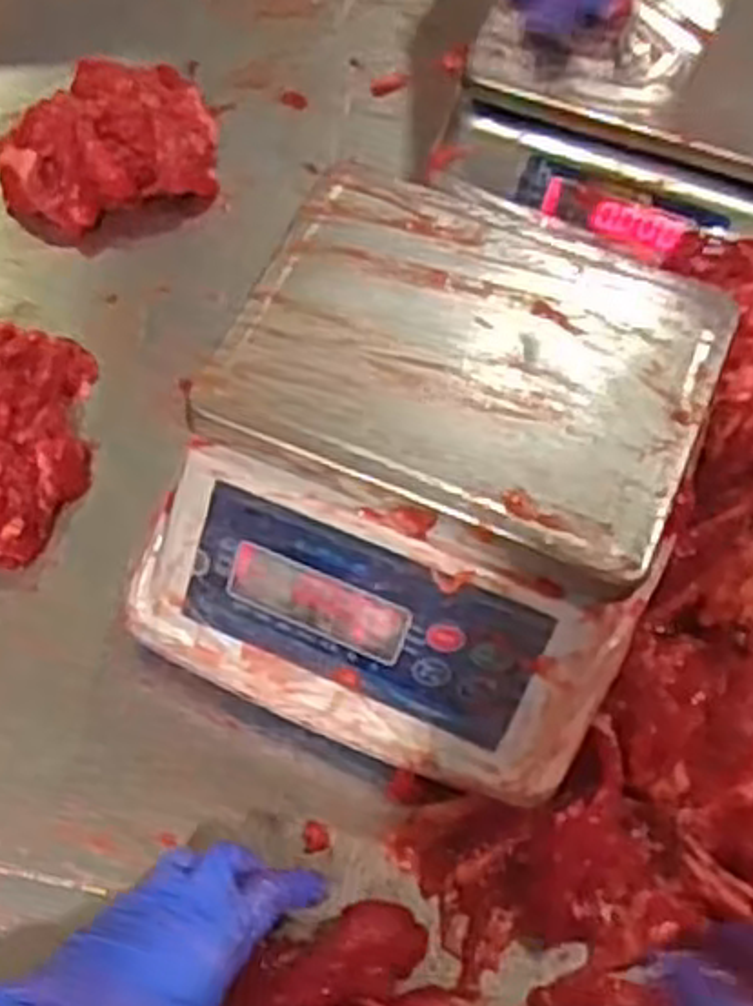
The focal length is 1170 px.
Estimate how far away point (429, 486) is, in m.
0.504
